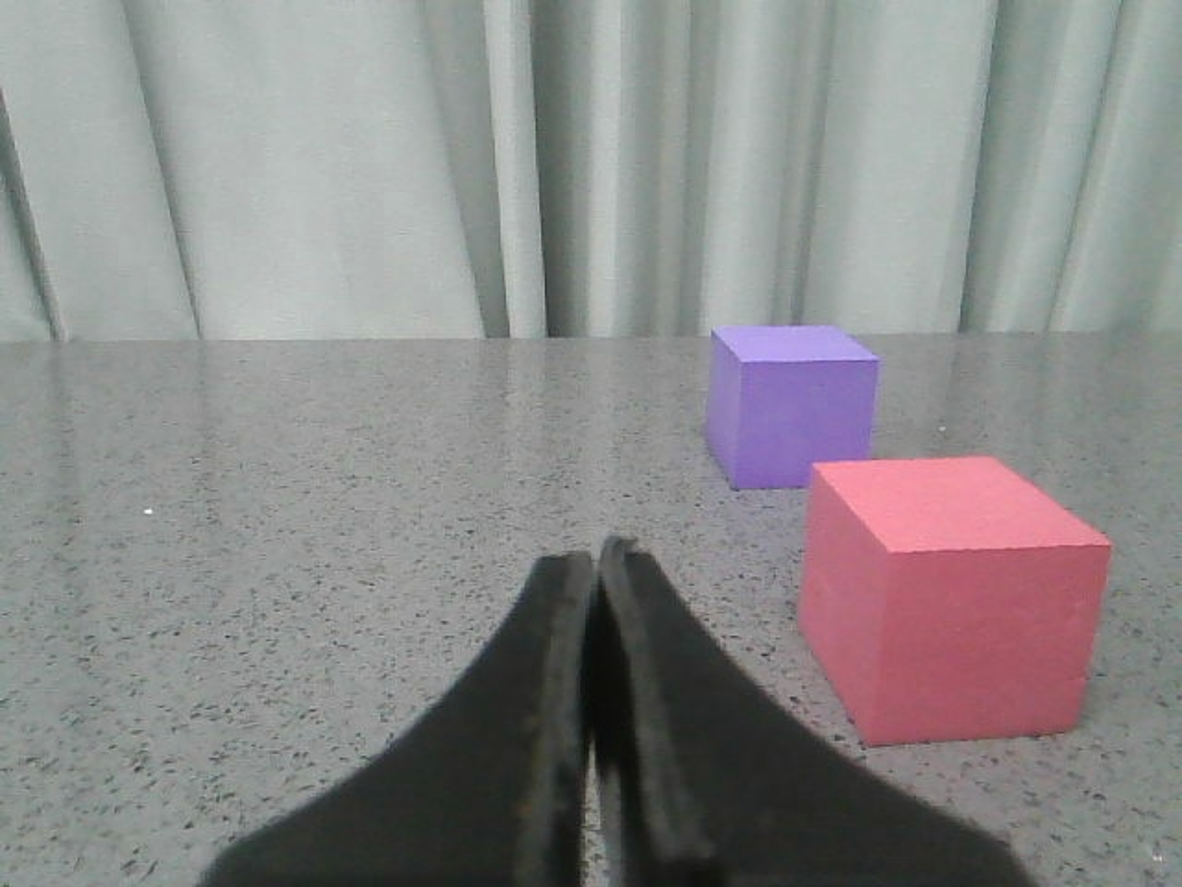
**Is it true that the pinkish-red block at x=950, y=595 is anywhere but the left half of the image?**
yes

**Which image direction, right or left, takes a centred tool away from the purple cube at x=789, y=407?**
left

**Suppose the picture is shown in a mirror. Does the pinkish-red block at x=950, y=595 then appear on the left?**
yes

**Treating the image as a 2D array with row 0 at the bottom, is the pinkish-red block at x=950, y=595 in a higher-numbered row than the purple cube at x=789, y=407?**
no

